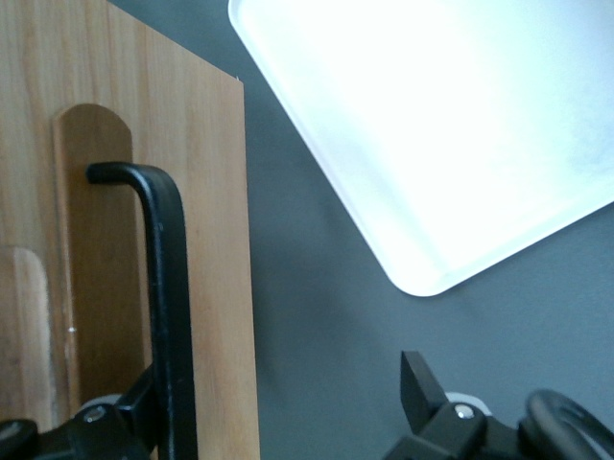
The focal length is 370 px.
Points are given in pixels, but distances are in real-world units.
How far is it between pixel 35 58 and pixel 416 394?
0.554 feet

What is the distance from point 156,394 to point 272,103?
348 millimetres

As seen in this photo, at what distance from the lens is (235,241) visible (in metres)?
0.213

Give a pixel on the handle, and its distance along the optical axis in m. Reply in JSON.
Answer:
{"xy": [164, 287], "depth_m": 0.115}

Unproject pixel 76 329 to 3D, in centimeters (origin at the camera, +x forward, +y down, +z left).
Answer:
(12.6, 3.4, 8.1)

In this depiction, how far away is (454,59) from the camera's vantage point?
1.081 feet

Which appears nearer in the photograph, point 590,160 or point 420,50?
point 590,160

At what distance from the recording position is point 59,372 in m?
0.124

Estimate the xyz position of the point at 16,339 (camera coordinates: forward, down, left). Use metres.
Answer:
(0.121, 0.036, 0.097)

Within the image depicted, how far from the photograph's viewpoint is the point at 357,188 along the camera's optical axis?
371 mm

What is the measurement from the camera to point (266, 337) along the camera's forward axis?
0.426m

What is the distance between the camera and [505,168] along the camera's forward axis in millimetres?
318

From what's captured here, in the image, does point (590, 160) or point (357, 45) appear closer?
point (590, 160)

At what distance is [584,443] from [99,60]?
0.645 ft

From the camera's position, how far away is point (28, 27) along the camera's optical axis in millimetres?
124

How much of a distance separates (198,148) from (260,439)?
14.94 inches

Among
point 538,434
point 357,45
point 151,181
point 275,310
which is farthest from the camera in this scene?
point 275,310

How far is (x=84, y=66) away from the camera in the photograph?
0.456 feet
